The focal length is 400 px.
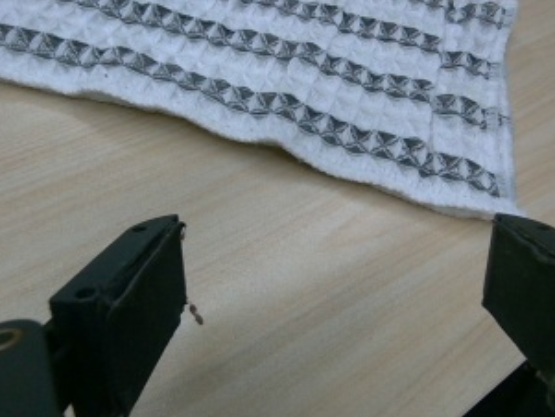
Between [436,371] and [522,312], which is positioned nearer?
[522,312]

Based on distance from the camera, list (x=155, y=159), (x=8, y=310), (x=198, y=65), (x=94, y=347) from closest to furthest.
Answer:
(x=94, y=347) → (x=8, y=310) → (x=155, y=159) → (x=198, y=65)

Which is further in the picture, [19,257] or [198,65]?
[198,65]

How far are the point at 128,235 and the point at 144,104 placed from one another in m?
0.085

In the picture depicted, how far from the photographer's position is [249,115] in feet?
0.512

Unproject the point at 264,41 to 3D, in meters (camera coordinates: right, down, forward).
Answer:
(-0.005, -0.074, 0.178)

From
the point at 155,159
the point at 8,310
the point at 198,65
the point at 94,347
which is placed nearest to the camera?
the point at 94,347

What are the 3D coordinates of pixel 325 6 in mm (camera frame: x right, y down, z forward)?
(24, -99, 194)

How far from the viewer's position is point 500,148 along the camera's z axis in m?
0.163

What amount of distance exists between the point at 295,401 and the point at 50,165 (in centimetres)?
11.3

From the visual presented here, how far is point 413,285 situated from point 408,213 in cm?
2.8

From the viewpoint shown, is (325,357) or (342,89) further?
(342,89)

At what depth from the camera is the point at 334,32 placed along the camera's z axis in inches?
7.28

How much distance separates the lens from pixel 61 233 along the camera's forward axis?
13.2 centimetres

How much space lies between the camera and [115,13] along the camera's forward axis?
0.600 ft

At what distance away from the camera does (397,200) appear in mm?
149

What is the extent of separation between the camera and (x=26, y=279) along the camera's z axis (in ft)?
0.405

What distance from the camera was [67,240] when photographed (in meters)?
0.130

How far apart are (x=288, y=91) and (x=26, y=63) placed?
0.104 metres

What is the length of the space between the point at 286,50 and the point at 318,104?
33mm

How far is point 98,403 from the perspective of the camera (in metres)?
0.067

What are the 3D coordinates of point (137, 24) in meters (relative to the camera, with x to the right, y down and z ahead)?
(-0.062, -0.081, 0.181)

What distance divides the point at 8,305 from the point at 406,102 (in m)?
0.156
